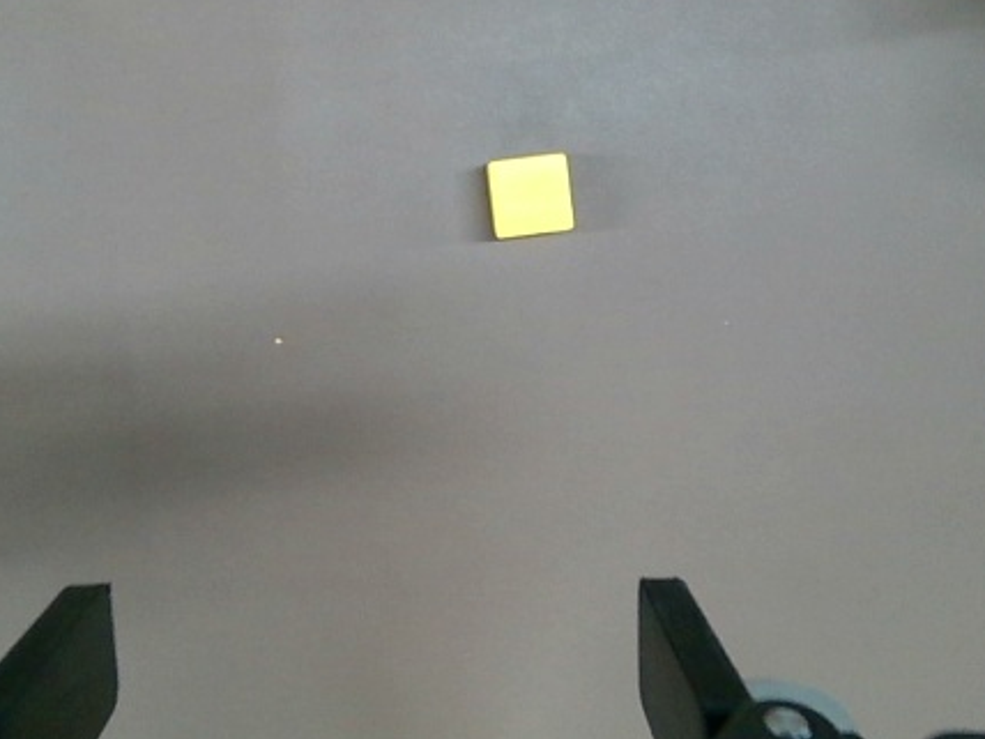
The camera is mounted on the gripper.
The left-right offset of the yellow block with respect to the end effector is 7.5cm to the right.
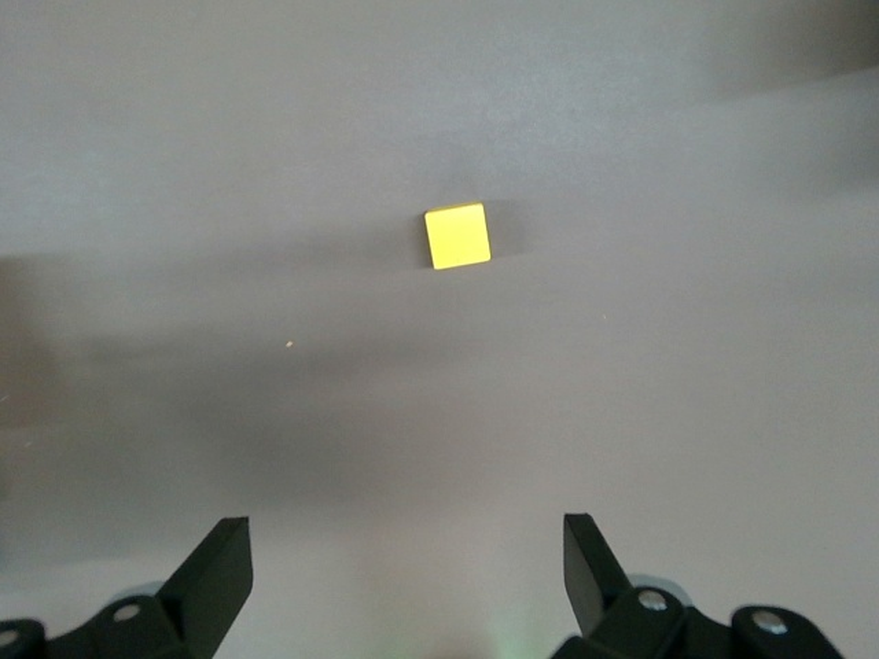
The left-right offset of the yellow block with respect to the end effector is 2.5cm to the right.
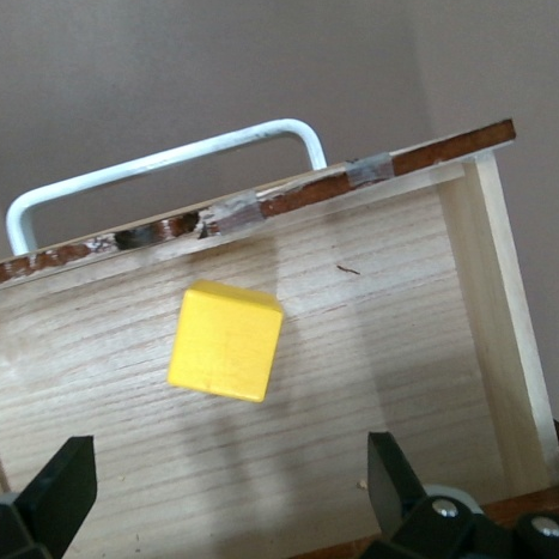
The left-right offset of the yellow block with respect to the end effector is 0.5cm to the left.
